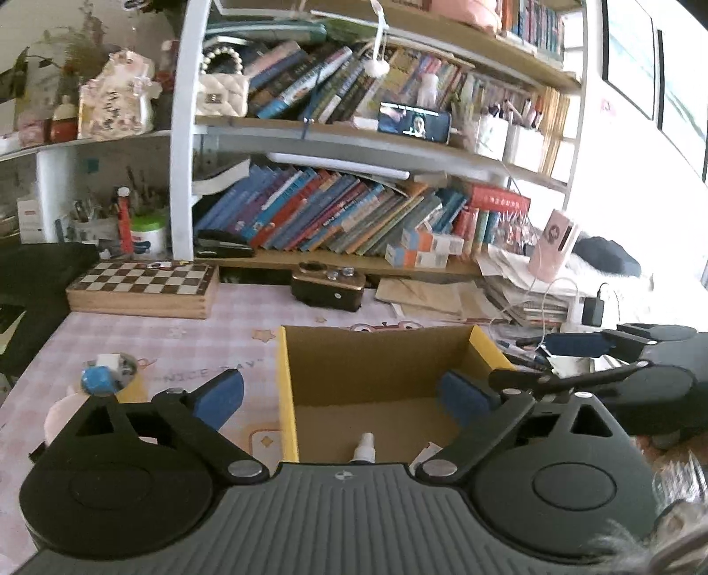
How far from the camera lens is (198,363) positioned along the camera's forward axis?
42.4 centimetres

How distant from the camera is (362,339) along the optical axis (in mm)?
352

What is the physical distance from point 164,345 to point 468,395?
1.505ft

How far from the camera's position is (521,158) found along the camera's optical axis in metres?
0.643

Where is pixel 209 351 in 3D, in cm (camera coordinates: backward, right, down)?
(-45.2, -19.3, 8.3)

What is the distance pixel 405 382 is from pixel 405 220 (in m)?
0.462

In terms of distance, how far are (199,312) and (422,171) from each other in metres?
0.632

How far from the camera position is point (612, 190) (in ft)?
3.505

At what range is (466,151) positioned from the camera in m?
0.622

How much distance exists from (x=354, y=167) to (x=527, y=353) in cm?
50.6

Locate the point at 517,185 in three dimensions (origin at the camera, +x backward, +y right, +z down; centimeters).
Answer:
(-94.9, 58.6, -36.3)

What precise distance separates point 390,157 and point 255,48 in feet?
1.351

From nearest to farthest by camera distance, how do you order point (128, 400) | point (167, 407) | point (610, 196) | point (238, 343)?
point (167, 407) → point (128, 400) → point (238, 343) → point (610, 196)

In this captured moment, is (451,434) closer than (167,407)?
No

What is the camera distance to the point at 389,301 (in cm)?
66.2

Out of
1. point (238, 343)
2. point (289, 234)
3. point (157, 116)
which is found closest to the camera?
point (238, 343)

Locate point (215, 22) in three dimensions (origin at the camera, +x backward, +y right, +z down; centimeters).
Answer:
(-43.8, -24.1, -52.1)

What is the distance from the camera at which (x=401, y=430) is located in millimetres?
370

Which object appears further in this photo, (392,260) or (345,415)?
(392,260)

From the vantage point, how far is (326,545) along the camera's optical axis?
4.1cm

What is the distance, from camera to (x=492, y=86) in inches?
24.30

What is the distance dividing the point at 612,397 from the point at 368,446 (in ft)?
0.817

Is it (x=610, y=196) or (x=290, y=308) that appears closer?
(x=290, y=308)
